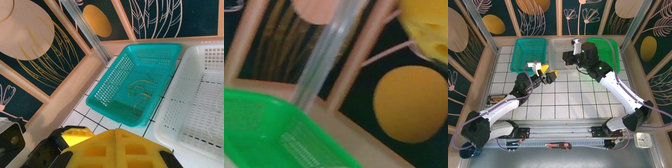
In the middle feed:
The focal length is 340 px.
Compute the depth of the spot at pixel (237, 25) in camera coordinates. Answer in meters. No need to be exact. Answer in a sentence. Looking through the camera, the spot at pixel (237, 25) is about 0.65 meters away.
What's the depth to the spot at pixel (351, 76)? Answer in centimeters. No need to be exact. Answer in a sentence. Along the camera's viewing axis, the spot at pixel (351, 76) is 85 centimeters out.
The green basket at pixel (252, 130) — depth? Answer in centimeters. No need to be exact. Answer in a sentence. The depth of the green basket at pixel (252, 130) is 73 centimeters.
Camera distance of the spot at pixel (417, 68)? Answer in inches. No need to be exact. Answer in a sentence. The spot at pixel (417, 68) appears at a camera distance of 30 inches.
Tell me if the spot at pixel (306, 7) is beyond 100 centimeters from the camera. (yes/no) no
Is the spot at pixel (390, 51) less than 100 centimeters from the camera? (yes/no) yes
